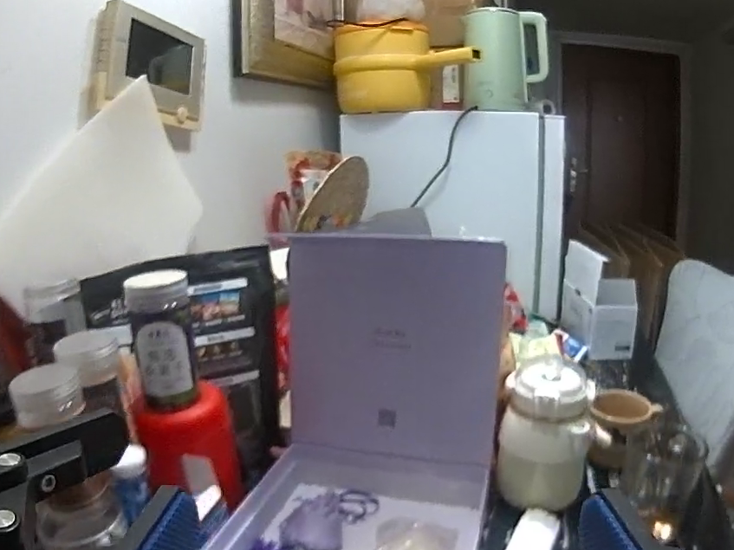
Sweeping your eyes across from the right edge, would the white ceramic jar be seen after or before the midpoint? before
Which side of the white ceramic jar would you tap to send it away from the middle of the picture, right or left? left
